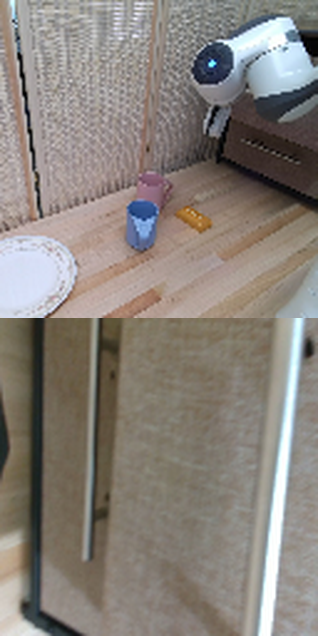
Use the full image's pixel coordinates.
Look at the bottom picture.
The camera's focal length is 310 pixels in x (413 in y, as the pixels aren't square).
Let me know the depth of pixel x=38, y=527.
432 mm
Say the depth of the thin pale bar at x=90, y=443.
372 mm
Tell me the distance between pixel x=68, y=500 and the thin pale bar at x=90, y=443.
74 mm
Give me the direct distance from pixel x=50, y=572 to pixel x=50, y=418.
158 mm
